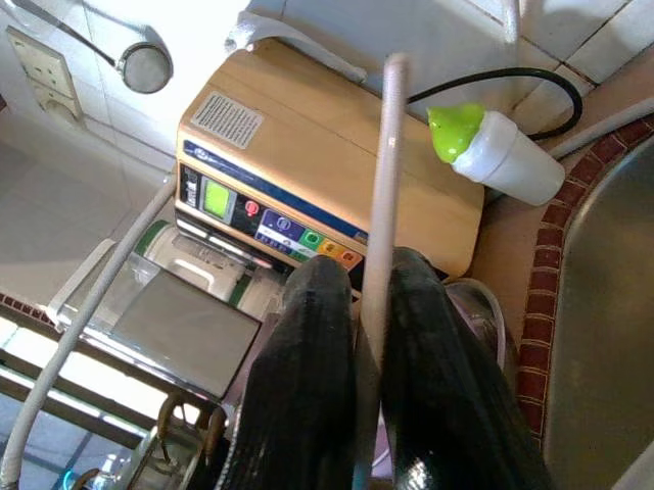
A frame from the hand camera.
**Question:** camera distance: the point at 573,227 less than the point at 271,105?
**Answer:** yep

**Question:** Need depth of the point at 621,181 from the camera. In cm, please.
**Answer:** 27.5 centimetres

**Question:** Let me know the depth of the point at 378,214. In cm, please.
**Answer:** 8.1 centimetres

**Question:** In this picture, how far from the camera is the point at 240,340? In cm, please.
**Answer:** 45.4 centimetres

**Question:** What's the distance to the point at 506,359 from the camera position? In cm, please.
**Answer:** 23.3 centimetres

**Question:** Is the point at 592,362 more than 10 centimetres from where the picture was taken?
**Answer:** yep

